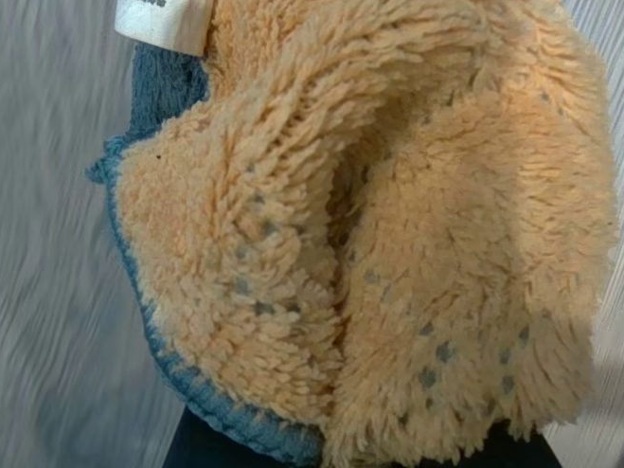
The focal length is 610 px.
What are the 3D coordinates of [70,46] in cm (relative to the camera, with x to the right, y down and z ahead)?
(-13.0, -10.0, 31.9)

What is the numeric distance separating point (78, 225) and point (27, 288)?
0.181 ft

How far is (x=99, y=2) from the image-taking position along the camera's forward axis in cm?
31.2

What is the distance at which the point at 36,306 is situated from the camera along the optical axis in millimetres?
368

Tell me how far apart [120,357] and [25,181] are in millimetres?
124

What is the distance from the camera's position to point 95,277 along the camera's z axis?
1.189 feet

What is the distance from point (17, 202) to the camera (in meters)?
0.346

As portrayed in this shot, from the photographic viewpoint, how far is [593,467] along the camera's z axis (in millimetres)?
431

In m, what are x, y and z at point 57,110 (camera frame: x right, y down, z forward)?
(-0.142, -0.069, 0.329)

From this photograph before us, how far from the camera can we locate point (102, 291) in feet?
1.201

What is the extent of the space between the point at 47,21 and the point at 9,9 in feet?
0.066

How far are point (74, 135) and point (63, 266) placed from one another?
0.081m

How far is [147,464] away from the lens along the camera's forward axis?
40.9 cm

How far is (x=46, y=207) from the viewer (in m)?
0.347
